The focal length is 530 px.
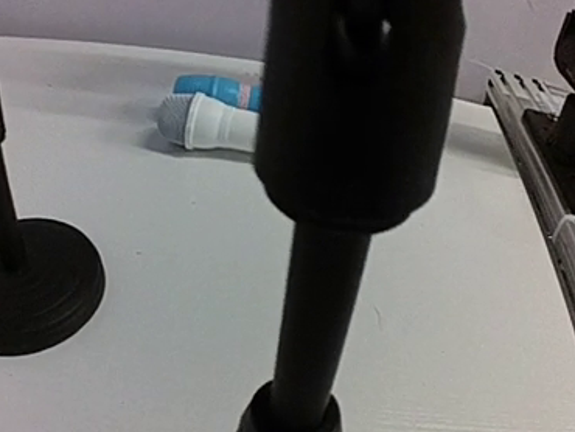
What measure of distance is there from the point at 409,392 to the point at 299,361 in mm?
225

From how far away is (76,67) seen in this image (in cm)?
57.6

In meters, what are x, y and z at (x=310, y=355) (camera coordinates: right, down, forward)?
(0.004, 0.022, 0.083)

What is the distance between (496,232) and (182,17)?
477 mm

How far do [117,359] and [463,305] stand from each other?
0.744 feet

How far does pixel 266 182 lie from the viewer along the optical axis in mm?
64

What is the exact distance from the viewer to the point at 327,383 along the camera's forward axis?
0.290 ft

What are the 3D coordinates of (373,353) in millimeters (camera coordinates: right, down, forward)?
(51, 81, 304)

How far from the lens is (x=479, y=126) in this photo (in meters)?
0.57

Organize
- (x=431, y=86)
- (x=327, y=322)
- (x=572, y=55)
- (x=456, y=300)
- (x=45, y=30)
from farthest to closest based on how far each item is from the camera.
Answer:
1. (x=45, y=30)
2. (x=572, y=55)
3. (x=456, y=300)
4. (x=327, y=322)
5. (x=431, y=86)

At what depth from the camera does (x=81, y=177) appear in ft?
1.33

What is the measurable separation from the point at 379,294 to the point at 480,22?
1.457ft

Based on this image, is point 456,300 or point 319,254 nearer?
point 319,254

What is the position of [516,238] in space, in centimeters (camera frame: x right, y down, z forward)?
(19.1, 1.8, 41.3)

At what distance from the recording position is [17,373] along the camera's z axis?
260 mm

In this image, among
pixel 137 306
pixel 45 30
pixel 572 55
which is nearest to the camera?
pixel 137 306

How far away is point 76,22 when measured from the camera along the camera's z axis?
2.187 ft

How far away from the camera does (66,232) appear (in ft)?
1.09

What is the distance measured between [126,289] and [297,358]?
259 mm

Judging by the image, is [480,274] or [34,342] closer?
[34,342]

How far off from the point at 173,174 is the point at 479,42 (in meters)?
0.44

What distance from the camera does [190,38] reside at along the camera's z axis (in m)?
0.67

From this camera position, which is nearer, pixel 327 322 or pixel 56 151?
pixel 327 322
